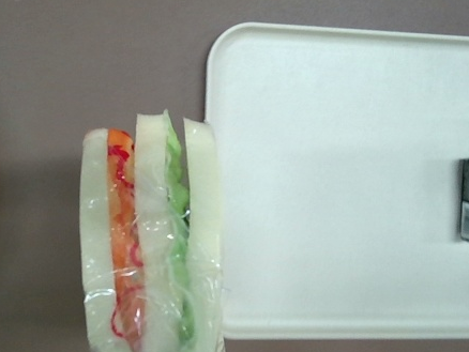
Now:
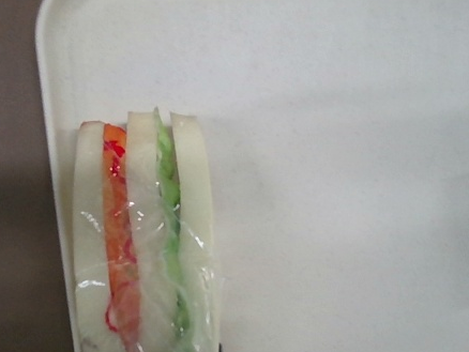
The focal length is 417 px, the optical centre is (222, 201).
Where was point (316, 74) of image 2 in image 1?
[353, 93]
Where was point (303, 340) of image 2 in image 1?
[329, 250]
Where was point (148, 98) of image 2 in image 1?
[258, 99]
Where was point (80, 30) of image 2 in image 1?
[227, 59]
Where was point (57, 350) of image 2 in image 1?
hidden
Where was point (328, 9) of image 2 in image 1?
[364, 56]
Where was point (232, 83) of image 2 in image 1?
[305, 95]
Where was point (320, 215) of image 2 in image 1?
[347, 175]
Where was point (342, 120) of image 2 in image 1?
[365, 120]
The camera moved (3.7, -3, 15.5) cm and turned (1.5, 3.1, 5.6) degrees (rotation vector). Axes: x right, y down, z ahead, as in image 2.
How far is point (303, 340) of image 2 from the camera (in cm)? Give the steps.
Same point in image 1: (329, 250)
Lens distortion: small
Without the rotation = (329, 250) rotated by (-1.5, -3.1, -5.6) degrees = (310, 251)
Disparity in y = 251 − 340 = -89 px
Pixels from centre = 251 − 201 = 50 px
Depth = (focal length × move down − pixels from centre × move ahead) / disparity = (417 × (-3) − 50 × 15.5) / (-89) = (-1251 − 775) / (-89) = -2026 / (-89) = 22.8 cm
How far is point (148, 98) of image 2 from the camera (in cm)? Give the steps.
Same point in image 1: (258, 99)
Lens distortion: small
Without the rotation = (258, 99) rotated by (-1.5, -3.1, -5.6) degrees = (226, 109)
Disparity in x = 226 − 148 = 78 px
Pixels from centre = 226 − 222 = 4 px
Depth = (focal length × move right − pixels from centre × move ahead) / disparity = (417 × 3.7 − 4 × 15.5) / 78 = (1542.9 − 62) / 78 = 1480.9 / 78 = 19.0 cm
